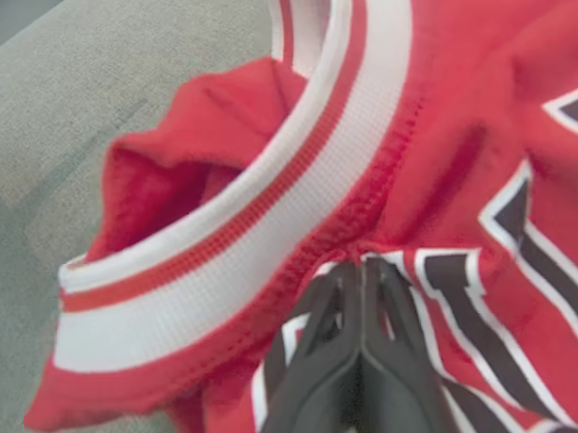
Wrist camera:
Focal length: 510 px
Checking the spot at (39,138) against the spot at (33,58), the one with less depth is the spot at (39,138).
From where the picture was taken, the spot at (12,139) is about 32 centimetres away.
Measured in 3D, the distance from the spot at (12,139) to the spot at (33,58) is 10 centimetres.
